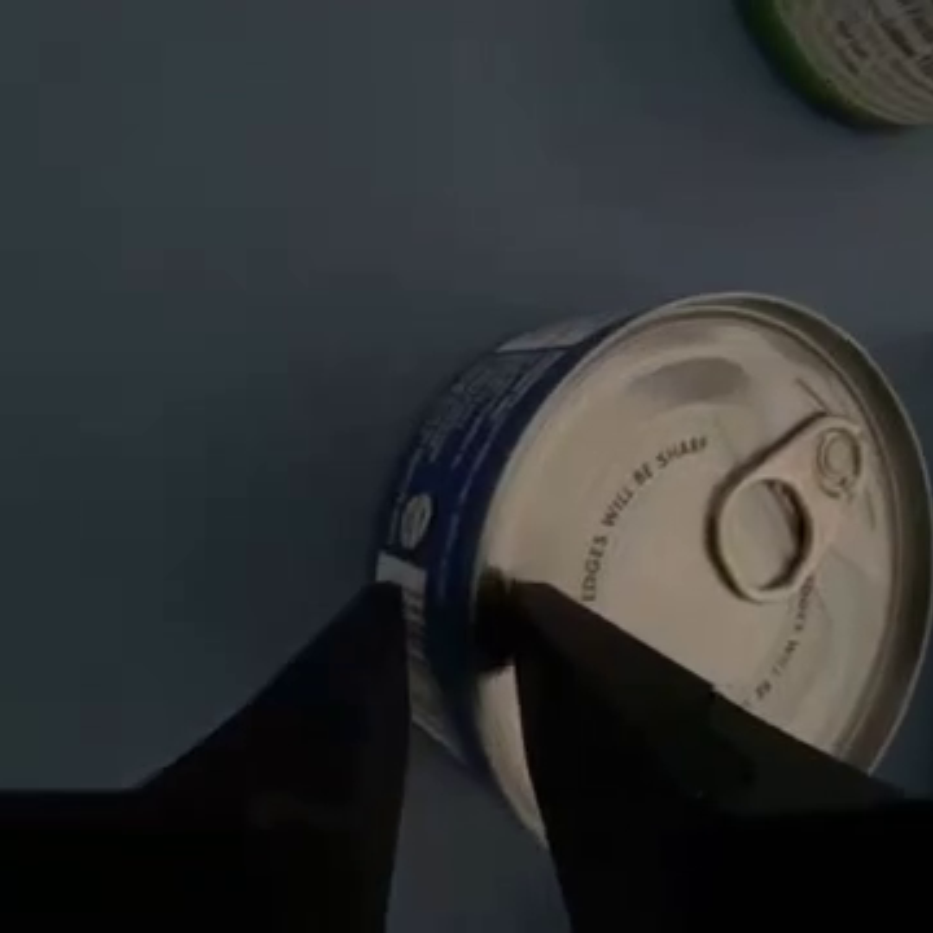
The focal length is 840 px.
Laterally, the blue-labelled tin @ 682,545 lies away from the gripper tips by 3.2 centimeters right.
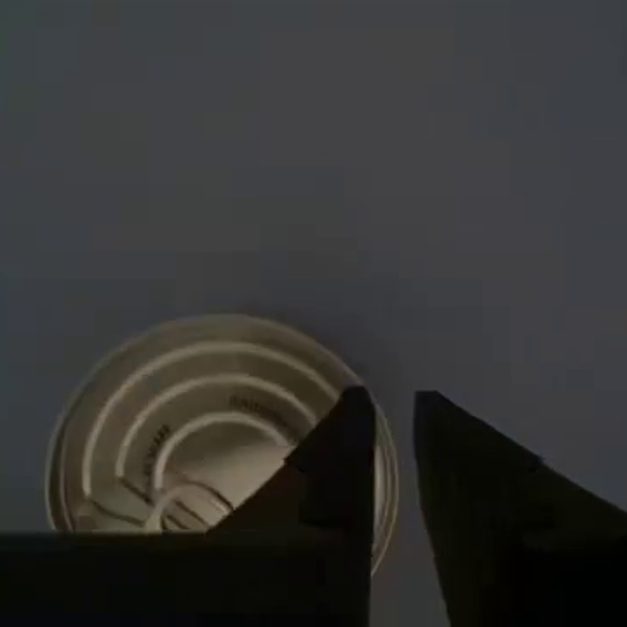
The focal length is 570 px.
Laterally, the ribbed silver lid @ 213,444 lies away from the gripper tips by 4.3 centimeters left.
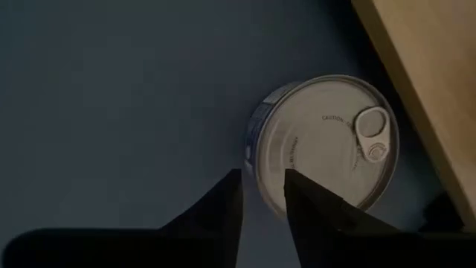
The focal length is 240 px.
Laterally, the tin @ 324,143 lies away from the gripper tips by 3.5 centimeters right.
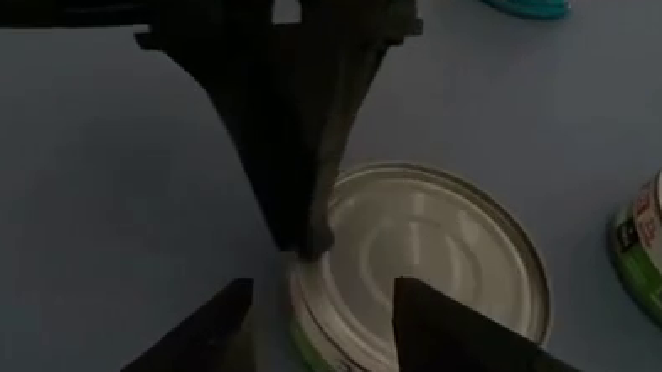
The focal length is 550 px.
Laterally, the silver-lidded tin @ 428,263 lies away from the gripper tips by 3.9 centimeters right.
